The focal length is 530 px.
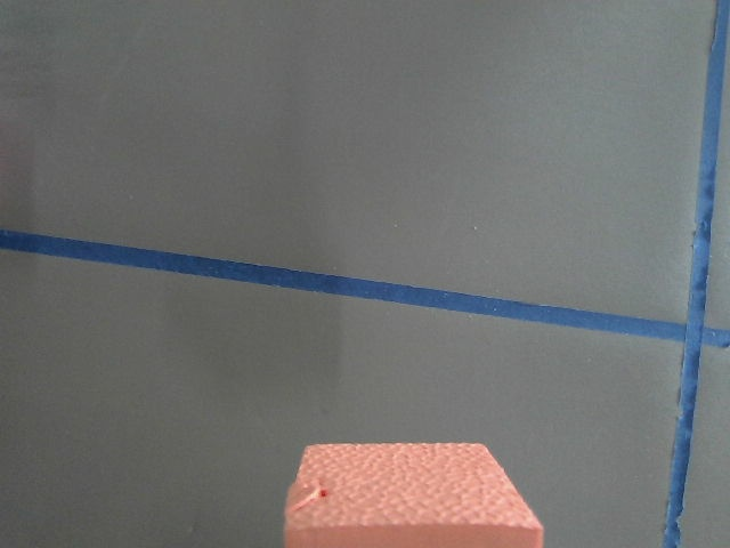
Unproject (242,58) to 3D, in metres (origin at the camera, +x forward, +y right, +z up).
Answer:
(0.292, -0.068, 0.120)

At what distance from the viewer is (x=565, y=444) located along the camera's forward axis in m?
0.292

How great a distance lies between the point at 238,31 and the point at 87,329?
0.182 meters

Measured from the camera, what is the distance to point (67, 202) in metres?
0.285

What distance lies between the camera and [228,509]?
0.283 m

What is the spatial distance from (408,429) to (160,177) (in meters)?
0.192

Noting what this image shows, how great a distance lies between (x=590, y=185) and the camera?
29.7 centimetres

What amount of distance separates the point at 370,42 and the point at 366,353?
17.2 centimetres

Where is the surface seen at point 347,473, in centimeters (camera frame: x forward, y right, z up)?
(11.6, -0.4, -4.3)

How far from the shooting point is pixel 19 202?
284 millimetres

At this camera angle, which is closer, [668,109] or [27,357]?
[27,357]

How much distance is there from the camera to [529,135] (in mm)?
297

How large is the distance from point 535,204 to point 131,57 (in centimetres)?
23.6

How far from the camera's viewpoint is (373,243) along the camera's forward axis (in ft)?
0.956

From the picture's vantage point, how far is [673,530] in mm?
291

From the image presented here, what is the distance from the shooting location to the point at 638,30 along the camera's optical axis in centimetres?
30.2

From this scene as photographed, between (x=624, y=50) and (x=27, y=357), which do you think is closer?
(x=27, y=357)

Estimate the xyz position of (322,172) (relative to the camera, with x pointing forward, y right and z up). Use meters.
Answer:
(0.292, -0.024, 0.057)

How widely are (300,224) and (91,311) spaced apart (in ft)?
0.395

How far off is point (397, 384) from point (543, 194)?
0.133 metres
